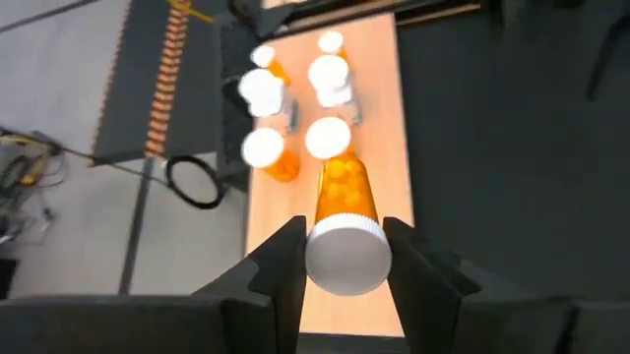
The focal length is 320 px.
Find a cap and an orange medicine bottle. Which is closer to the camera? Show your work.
Cap: pixel (263, 143), depth: about 34.3 cm
Orange medicine bottle: pixel (348, 252), depth: about 9.0 cm
Depths: 9.0 < 34.3
Closer to the camera: orange medicine bottle
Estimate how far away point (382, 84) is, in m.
0.396
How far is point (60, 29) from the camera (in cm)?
246.5
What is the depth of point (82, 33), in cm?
234.8
